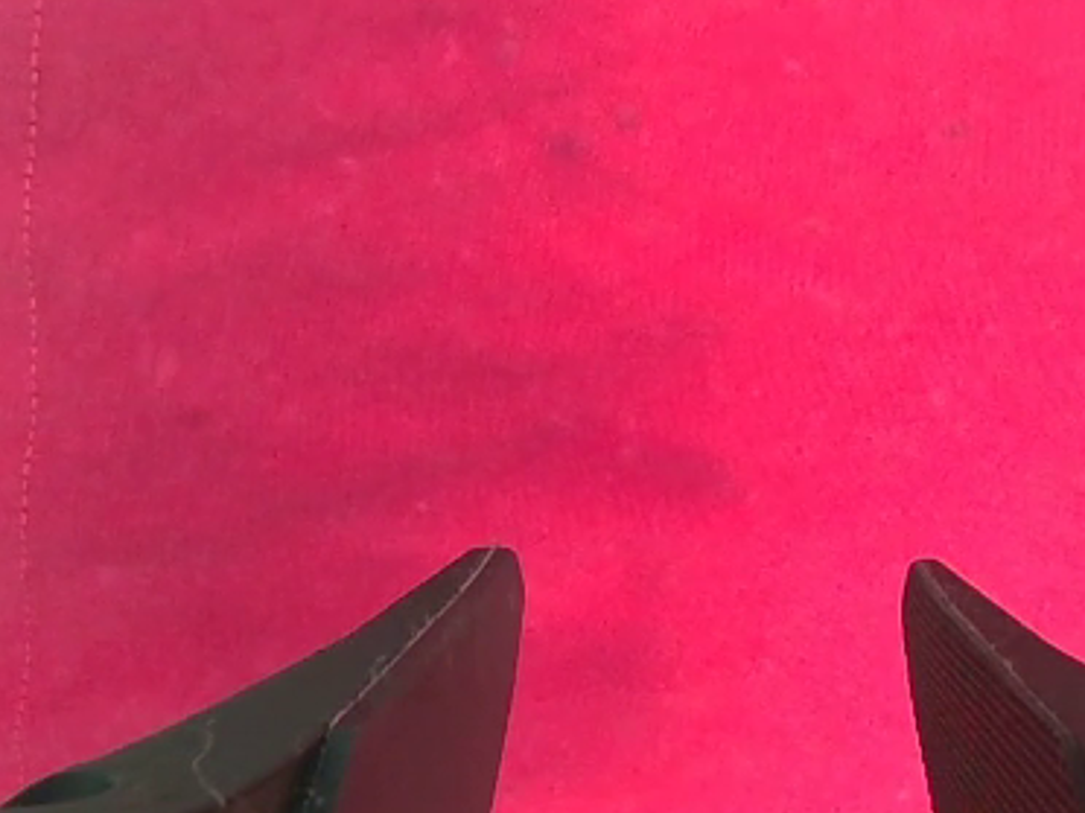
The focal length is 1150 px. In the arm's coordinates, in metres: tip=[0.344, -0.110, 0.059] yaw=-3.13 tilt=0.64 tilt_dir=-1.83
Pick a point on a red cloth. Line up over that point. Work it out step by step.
Red cloth: pixel (692, 170)
Going straight down, the gripper lands at: (655, 488)
Gap right in the picture ≈ 0.006 m
Gap up in the picture ≈ 0.051 m
Picture right, in the arm's axes = (cos(yaw), sin(yaw)) = (cos(-3.13), sin(-3.13)) = (-1.000, -0.012)
Picture up, in the arm's axes = (-sin(yaw), cos(yaw)) = (0.012, -1.000)
Move = gap right × picture right + gap up × picture up = 0.006 × (-1.000, -0.012) + 0.051 × (0.012, -1.000) = (-0.005, -0.051) m
Target = tip + move = (0.344, -0.110) + (-0.005, -0.051) = (0.339, -0.161) m
Distance to move = √((-0.005)² + (-0.051)²) = 0.051 m
Already lined up (within 0.02 m)? 0.051 ≥ 0.02, so no
